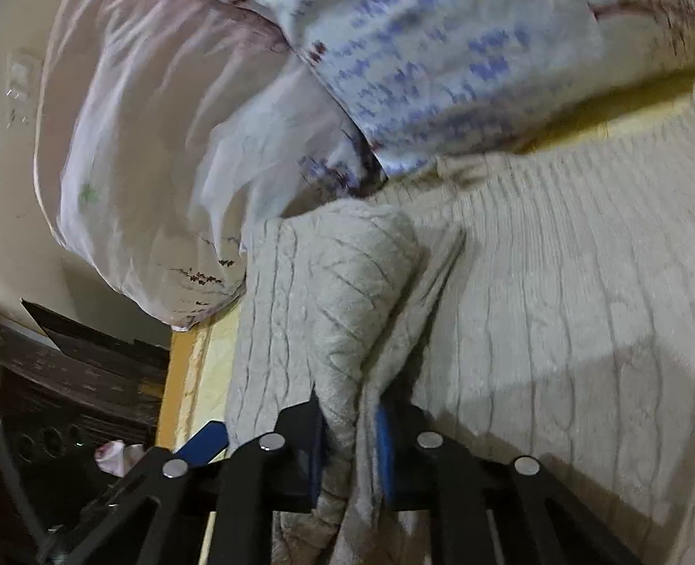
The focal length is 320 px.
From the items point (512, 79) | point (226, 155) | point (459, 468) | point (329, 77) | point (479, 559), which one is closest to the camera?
point (479, 559)

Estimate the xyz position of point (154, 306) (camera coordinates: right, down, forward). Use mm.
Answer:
(-267, 29, 381)

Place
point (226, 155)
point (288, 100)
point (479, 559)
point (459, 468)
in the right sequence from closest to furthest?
1. point (479, 559)
2. point (459, 468)
3. point (288, 100)
4. point (226, 155)

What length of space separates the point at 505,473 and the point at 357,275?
80 mm

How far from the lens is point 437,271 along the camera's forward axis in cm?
13.1

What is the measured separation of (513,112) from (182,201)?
0.841ft

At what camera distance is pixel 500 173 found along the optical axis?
0.132 meters

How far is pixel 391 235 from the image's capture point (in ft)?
0.391

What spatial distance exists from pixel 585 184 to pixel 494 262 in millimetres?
56

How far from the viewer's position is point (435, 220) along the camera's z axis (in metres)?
0.161

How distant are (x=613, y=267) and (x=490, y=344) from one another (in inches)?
2.28

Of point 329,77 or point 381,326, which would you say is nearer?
point 381,326

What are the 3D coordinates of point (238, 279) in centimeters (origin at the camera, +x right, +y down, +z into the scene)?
(-11.9, -0.4, 33.6)

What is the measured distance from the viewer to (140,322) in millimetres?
876

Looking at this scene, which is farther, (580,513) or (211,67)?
(211,67)

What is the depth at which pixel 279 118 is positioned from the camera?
0.187 m

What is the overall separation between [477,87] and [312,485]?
0.522 feet

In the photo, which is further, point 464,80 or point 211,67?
point 211,67

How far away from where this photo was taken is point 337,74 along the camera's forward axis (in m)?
0.141

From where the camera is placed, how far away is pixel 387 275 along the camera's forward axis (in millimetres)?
116

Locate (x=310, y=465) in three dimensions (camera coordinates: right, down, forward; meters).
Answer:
(-0.010, 0.047, 0.072)

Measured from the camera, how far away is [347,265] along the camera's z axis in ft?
0.375

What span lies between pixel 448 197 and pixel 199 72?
182 mm
